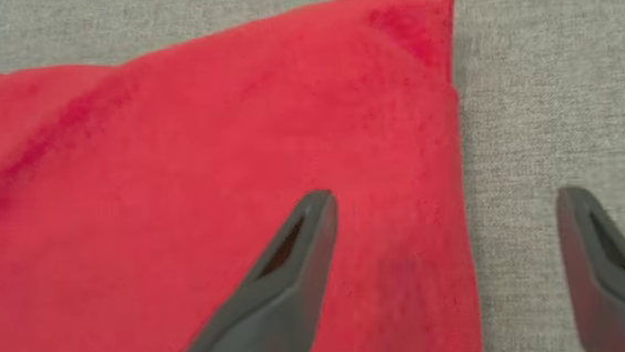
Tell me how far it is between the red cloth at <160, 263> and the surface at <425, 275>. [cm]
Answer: About 8.3 centimetres, straight-line.
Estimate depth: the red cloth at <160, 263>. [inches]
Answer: About 7.1 inches from the camera.
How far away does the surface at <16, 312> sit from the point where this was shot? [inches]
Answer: About 7.6 inches from the camera.
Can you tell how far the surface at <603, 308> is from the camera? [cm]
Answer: Approximately 7.5 centimetres.
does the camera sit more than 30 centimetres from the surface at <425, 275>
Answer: No
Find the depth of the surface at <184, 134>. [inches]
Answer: It's roughly 7.4 inches from the lens.
